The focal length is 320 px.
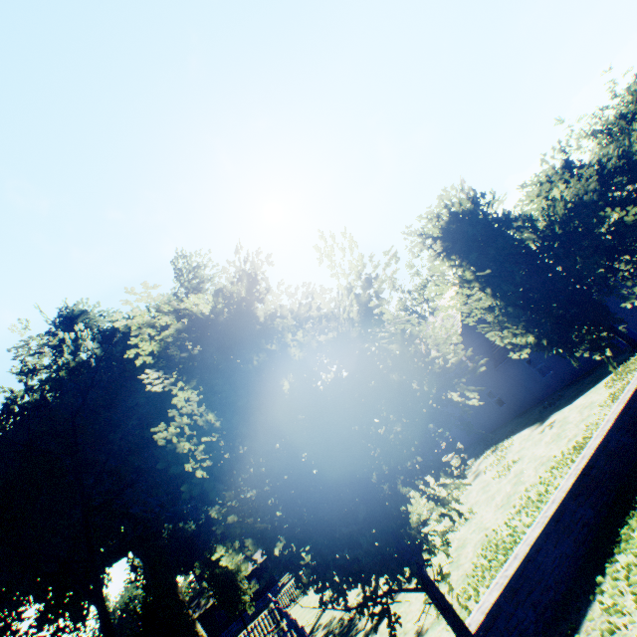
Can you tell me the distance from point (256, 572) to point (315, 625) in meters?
35.7

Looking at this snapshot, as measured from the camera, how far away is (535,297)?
24.5ft

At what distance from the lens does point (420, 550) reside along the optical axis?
431cm

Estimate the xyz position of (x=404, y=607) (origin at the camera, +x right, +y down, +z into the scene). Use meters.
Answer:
(2.67, 8.97, 9.88)

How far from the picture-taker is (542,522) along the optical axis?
619 cm

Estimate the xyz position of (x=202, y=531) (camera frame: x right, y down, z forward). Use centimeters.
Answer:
(-1986, 3657, 5456)

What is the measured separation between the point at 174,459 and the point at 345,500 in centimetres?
221

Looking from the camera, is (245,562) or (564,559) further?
(564,559)

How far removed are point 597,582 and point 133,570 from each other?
71.8m

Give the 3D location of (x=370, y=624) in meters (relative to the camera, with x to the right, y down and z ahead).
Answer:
(1.76, 10.31, 10.73)

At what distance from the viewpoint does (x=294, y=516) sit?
4090 mm

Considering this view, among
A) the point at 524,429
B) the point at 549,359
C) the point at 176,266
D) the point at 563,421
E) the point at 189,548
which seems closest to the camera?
the point at 563,421

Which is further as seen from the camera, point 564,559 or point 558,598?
point 564,559

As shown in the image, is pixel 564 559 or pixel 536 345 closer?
pixel 564 559

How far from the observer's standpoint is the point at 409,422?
4027 mm

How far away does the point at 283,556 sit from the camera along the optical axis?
3.88 m

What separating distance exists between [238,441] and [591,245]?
30.9 ft

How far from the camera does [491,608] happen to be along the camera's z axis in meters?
5.20

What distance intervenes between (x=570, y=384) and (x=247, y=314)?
22187 millimetres

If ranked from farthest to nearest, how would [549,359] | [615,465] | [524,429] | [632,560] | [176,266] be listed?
[176,266]
[549,359]
[524,429]
[615,465]
[632,560]

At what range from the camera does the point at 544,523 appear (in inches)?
242

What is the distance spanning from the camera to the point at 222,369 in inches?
206

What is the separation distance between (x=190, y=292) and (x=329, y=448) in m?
36.6
